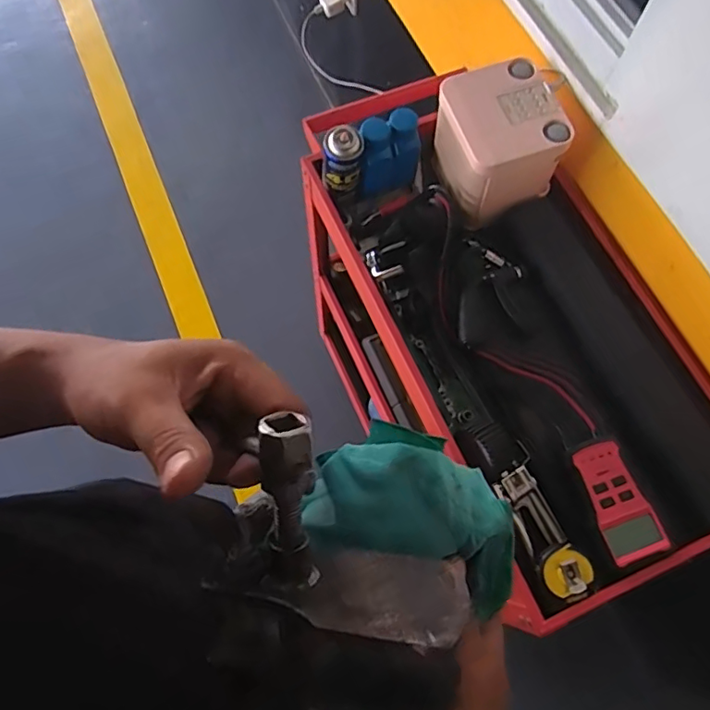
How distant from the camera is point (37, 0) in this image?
196.5 cm

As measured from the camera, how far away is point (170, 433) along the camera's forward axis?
0.739ft

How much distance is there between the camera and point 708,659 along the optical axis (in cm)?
98.7

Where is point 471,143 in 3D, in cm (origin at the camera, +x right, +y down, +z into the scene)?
(15.0, -27.3, 72.0)

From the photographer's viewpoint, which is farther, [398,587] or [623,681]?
[623,681]

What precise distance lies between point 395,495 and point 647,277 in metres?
0.59

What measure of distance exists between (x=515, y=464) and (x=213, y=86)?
1696 millimetres

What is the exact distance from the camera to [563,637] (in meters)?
1.18

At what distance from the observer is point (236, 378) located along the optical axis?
0.26 m

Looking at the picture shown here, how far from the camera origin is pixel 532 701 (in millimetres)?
1167

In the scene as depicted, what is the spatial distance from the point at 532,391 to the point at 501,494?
0.14 metres

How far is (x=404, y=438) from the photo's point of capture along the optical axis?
28.8 centimetres

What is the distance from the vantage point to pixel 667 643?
1046mm

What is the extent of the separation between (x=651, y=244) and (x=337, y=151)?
1.379ft

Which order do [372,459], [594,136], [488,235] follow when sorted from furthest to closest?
[488,235] > [594,136] > [372,459]

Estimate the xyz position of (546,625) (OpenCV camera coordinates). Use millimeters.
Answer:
(210, 296, 608)

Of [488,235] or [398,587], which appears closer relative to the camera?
[398,587]

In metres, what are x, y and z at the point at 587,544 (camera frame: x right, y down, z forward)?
(0.267, 0.218, 0.638)

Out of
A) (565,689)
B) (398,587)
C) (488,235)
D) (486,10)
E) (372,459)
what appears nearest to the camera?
(398,587)

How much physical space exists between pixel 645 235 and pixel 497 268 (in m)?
0.19

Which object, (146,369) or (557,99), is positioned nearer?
(146,369)

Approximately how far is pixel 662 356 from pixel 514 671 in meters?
0.84

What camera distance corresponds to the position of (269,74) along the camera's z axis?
6.051 ft
